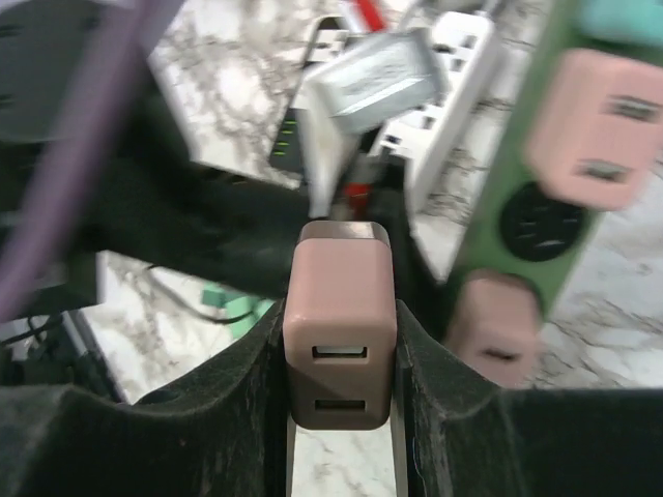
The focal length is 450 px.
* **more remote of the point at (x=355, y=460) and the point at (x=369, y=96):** The point at (x=355, y=460).
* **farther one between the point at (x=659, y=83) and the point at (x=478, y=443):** The point at (x=659, y=83).
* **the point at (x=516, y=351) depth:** 0.166 meters.
